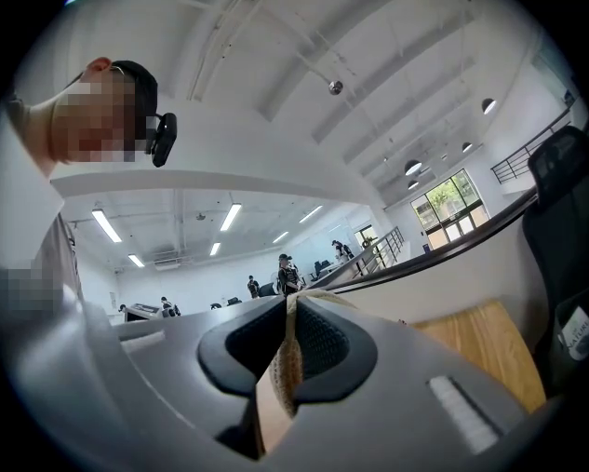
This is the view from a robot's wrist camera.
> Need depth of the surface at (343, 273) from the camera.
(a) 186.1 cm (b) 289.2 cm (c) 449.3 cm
(a) 186.1 cm
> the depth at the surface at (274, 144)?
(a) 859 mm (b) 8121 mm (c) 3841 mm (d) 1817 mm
(d) 1817 mm
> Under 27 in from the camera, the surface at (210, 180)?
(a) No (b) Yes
(a) No
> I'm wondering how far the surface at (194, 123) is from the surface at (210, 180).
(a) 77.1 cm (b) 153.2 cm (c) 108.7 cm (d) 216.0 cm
(a) 77.1 cm
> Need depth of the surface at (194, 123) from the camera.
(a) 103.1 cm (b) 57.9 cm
(a) 103.1 cm
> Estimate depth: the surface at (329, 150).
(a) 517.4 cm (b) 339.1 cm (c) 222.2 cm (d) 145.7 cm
(b) 339.1 cm
